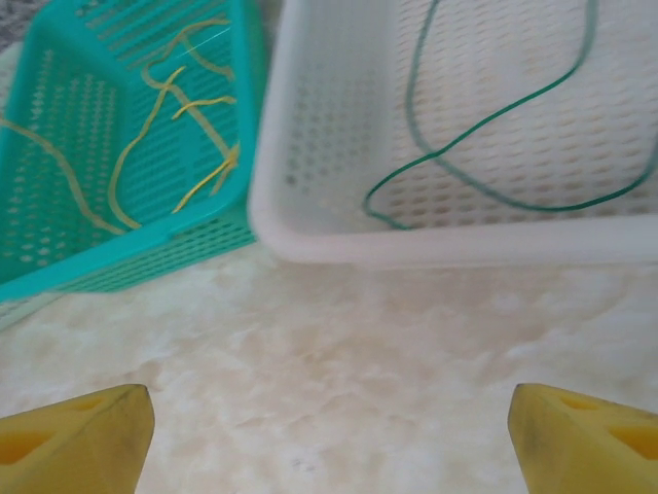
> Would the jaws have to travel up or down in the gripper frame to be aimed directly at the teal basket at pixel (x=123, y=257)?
Down
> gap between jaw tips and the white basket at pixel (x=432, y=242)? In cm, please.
9.1 cm
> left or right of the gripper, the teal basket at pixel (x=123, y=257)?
Left
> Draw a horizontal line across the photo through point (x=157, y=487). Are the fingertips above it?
Yes
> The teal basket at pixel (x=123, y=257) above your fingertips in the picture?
Yes
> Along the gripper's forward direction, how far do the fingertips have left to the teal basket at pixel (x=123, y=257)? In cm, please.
15.5 cm
